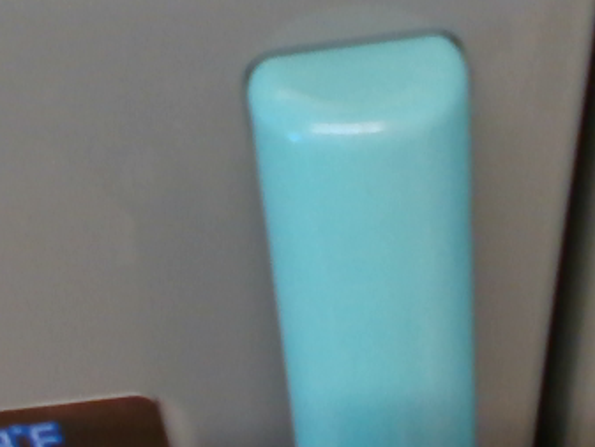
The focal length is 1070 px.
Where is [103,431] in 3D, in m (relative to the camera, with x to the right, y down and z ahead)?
(-0.029, 0.031, 0.160)

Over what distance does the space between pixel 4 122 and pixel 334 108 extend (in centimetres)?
4.3

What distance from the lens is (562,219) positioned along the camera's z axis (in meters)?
0.142

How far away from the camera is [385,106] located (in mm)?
115

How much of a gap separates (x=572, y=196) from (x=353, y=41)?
0.037m

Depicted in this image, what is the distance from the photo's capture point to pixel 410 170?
0.378 ft

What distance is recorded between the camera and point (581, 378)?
153 mm

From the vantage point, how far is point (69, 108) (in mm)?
131

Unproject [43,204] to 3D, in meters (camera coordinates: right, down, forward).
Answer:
(-0.033, -0.002, 0.138)

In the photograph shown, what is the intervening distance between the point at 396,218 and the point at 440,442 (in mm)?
32

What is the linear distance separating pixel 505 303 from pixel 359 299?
0.035 m

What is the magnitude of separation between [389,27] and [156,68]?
0.090 feet

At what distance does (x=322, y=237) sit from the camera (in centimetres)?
11.8

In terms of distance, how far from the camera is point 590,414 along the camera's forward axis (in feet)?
0.507

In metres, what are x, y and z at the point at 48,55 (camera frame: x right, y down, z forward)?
(-0.029, -0.019, 0.127)

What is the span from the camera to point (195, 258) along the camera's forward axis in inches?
5.62

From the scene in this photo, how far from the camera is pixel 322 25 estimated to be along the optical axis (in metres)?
0.126

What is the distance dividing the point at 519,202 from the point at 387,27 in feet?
0.097
